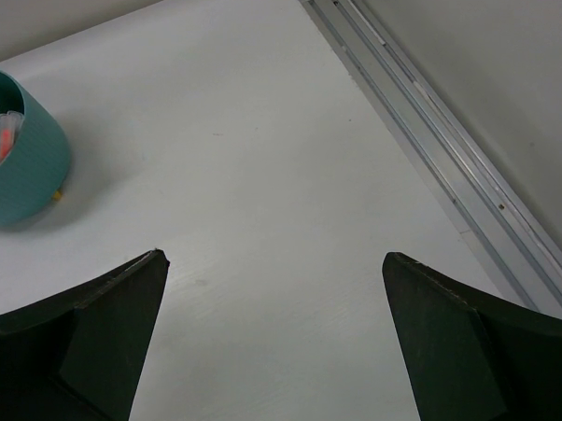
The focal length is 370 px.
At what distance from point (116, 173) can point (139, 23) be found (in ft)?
0.750

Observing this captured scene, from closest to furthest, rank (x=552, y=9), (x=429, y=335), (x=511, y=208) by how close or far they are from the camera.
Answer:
(x=429, y=335), (x=552, y=9), (x=511, y=208)

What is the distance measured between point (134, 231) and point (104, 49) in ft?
0.879

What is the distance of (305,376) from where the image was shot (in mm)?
328

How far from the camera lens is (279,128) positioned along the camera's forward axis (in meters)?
0.423

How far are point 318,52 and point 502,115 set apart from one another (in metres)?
0.228

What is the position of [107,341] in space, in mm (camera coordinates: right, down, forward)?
(-48, 36, 100)

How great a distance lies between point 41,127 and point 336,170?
29.9 cm

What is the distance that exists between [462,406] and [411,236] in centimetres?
29.7

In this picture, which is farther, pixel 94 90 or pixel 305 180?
pixel 94 90

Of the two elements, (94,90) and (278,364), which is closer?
(278,364)

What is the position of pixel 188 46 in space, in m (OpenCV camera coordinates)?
(-0.121, -0.215, 0.474)

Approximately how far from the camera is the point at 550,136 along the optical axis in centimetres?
37.7

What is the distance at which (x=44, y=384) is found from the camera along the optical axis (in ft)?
0.237

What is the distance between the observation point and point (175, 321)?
0.349 m

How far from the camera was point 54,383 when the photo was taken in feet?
0.249

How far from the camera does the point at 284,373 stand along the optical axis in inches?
12.96

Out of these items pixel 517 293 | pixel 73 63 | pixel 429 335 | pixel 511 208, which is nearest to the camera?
pixel 429 335

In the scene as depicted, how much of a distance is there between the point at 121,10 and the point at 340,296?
48.1cm

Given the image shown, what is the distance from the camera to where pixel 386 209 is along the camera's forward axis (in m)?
0.382

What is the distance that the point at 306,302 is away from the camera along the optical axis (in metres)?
0.351

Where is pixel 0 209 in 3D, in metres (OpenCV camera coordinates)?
(-0.270, -0.001, 0.343)
